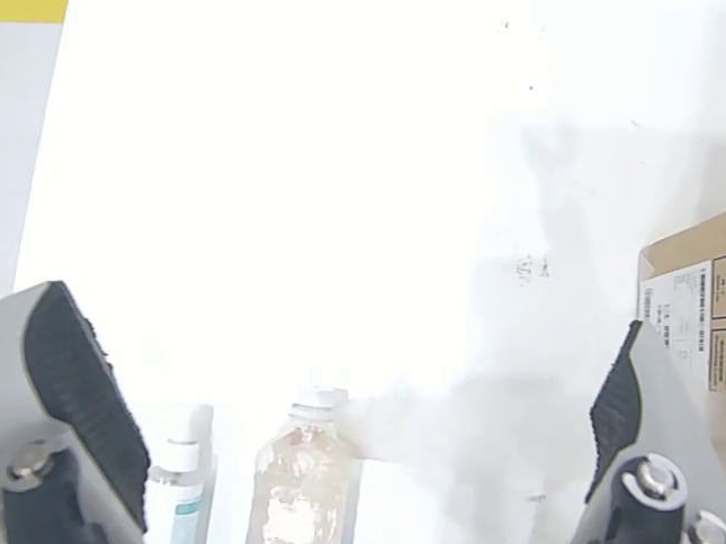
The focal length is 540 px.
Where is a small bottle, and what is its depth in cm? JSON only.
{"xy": [303, 469], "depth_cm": 37.3}
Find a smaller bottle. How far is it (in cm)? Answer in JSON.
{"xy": [173, 481], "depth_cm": 38.4}
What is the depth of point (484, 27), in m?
0.42
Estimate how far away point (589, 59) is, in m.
0.41
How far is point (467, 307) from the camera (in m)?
0.40
